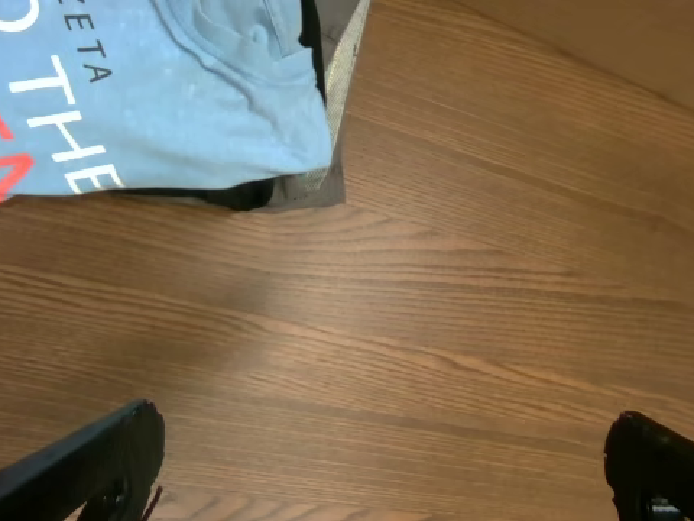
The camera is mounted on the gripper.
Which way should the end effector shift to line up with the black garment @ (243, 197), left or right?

Left.

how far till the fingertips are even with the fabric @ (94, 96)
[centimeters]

About 24.2 centimeters, forward only.

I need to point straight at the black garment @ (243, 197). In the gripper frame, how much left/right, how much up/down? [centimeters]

The alignment correction needed for the black garment @ (243, 197) in the gripper frame is 11.7 centimeters left and 4.9 centimeters down.

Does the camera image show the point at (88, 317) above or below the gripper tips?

The point at (88, 317) appears above the gripper tips in the camera image.

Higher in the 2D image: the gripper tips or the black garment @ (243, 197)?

In the 2D image, the black garment @ (243, 197) appears higher than the gripper tips.

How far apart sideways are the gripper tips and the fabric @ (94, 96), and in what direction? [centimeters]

18.7 centimeters left to line up with the fabric @ (94, 96).

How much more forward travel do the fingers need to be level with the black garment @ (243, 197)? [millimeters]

About 293 millimeters along the axis.

